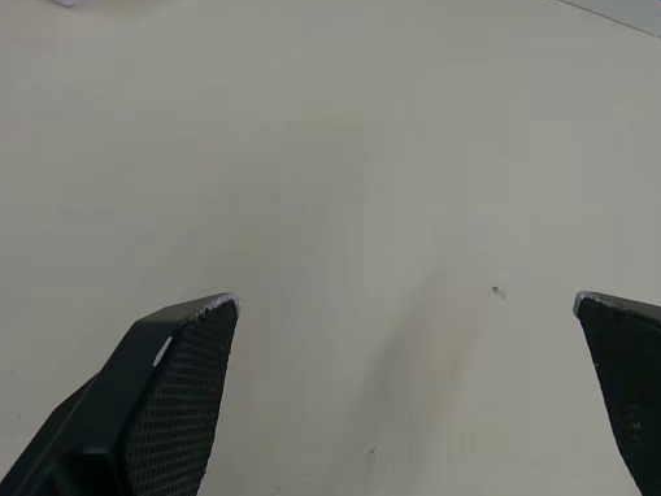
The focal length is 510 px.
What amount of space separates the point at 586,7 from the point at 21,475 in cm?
32.4

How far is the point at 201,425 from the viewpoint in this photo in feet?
0.272

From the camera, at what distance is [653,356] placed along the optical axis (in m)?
0.074

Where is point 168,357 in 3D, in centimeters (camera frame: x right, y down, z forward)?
(-2.2, 1.5, 7.0)

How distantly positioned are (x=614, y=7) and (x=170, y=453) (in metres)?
0.320

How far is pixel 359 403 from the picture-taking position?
6.72 inches

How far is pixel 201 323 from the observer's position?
8.3 cm

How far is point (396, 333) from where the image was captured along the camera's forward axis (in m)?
0.185

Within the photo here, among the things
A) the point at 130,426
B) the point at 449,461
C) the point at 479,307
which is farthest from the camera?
the point at 479,307

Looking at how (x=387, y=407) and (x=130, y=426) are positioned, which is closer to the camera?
(x=130, y=426)

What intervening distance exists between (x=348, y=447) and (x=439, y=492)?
0.104ft

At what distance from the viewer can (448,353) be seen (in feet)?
0.591

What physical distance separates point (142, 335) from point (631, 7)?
319 mm

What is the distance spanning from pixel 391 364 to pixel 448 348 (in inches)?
0.86

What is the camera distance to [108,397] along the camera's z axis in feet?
0.206

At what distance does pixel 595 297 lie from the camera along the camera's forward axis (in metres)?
0.092

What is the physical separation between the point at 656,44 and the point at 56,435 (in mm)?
317

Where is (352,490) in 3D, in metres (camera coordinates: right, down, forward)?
(0.007, 0.075, 0.155)

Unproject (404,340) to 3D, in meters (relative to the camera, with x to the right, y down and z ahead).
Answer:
(0.027, 0.033, 0.183)

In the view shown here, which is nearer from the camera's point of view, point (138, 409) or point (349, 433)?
point (138, 409)

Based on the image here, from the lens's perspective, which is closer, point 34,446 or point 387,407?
point 34,446

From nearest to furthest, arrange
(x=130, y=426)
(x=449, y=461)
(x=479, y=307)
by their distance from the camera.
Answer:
(x=130, y=426)
(x=449, y=461)
(x=479, y=307)

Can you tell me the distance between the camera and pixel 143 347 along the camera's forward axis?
2.79 inches
